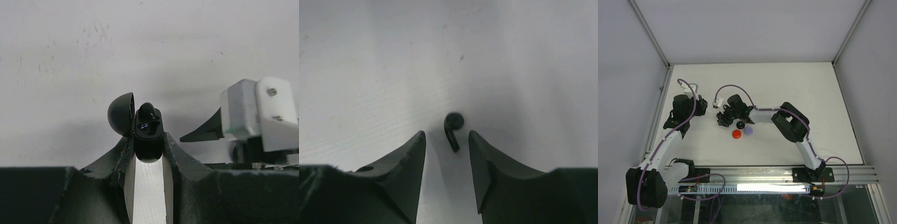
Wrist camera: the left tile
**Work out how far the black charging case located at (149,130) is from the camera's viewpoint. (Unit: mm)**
~124 millimeters

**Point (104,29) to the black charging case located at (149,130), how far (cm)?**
~25.5 centimeters

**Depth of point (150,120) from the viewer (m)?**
~0.129 meters

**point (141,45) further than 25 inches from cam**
no

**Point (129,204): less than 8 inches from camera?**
yes

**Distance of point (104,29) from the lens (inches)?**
~12.3 inches

